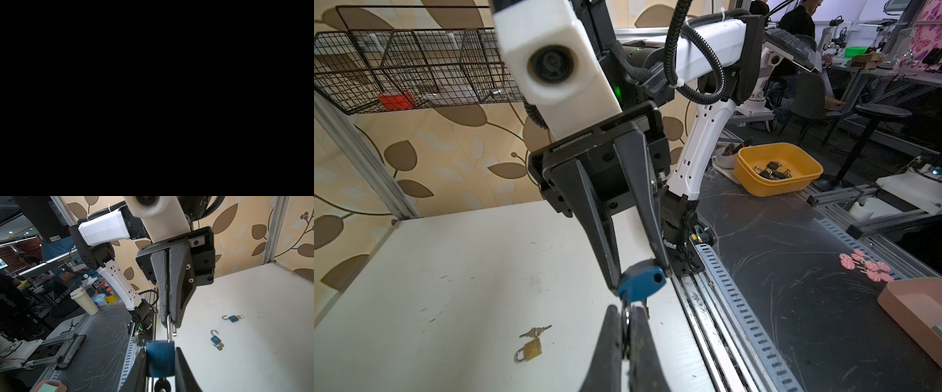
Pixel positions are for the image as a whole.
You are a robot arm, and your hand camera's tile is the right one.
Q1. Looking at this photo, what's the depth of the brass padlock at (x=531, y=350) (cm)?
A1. 38.0 cm

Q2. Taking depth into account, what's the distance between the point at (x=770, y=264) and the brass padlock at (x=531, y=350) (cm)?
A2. 52.7 cm

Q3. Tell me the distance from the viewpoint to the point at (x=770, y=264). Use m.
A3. 0.511 m

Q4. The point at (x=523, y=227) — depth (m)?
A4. 0.619 m

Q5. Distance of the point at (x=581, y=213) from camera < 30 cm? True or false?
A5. true

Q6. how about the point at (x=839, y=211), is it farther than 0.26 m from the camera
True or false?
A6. true

